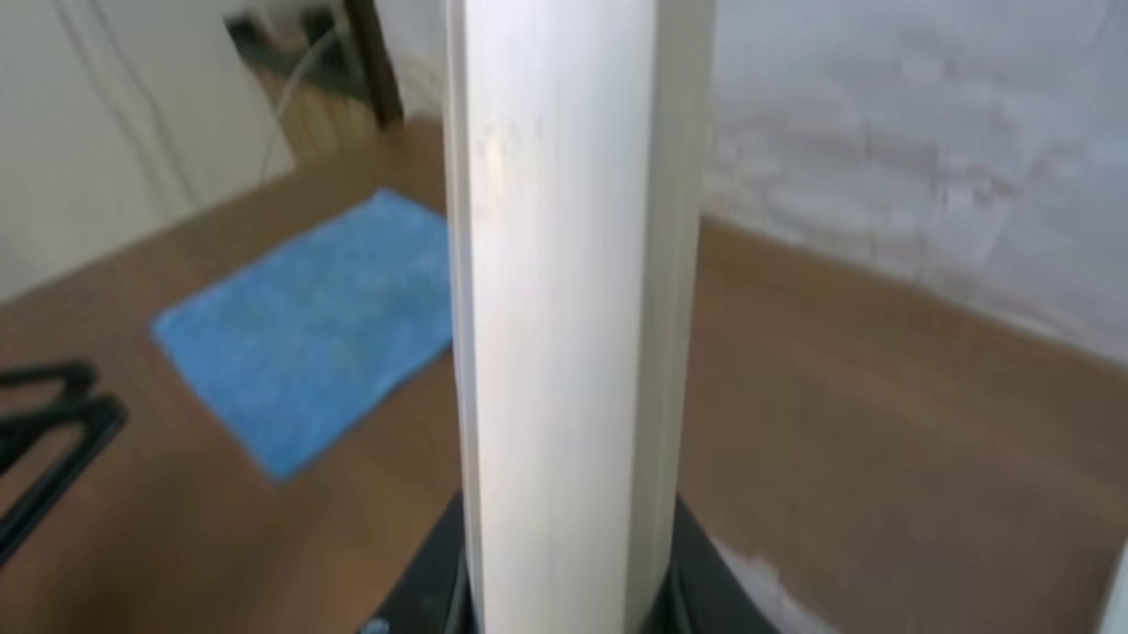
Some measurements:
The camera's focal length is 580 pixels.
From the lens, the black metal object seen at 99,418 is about 25.3 centimetres away.
